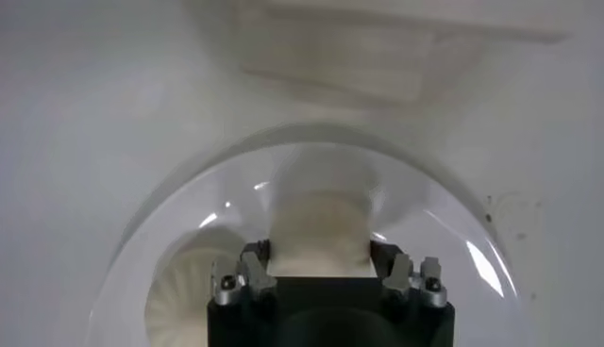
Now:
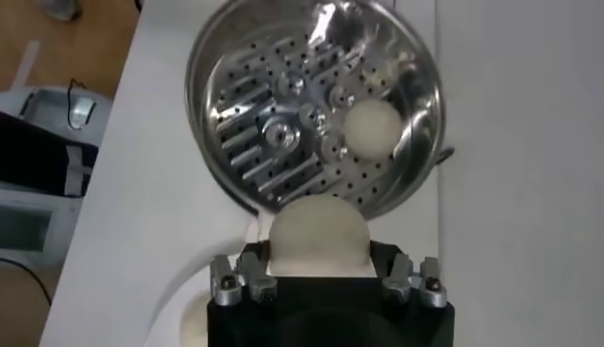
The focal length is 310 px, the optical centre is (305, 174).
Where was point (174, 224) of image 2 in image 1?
[122, 121]
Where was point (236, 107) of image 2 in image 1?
out of view
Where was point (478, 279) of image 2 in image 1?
out of view
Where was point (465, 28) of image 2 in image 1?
out of view
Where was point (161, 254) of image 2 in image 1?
[106, 176]
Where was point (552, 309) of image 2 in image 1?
out of view
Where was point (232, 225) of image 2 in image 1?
[231, 111]
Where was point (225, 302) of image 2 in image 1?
on the gripper
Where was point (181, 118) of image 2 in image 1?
out of view
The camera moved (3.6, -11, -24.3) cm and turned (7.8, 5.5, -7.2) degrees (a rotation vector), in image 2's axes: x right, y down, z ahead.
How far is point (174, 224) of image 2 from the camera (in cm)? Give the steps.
Match in image 1: (122, 121)
Lens distortion: small
With the camera's turn undone = (122, 121) rotated by (-7.8, -5.5, 7.2) degrees = (90, 136)
Parallax in y = 136 - 224 = -88 px
Pixels from centre = 136 - 174 = -38 px
Depth = (focal length * move down - pixels from centre * move ahead) / parallax = (310 * (-11) - (-38) * (-24.3)) / (-88) = (-3410 - 923.4) / (-88) = -4333.4 / (-88) = 49.2 cm
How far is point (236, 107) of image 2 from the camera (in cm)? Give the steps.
Match in image 1: out of view, so can't triangulate
Depth: about 39.5 cm
